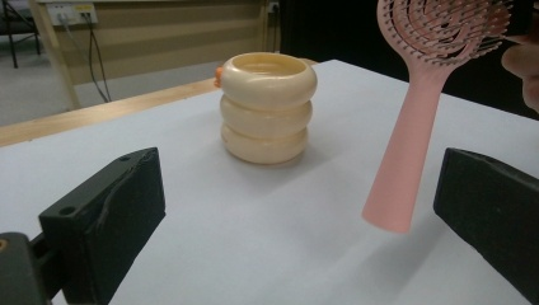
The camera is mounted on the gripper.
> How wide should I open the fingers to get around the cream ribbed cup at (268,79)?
about 9.6 cm
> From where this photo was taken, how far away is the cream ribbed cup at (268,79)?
about 25.6 cm
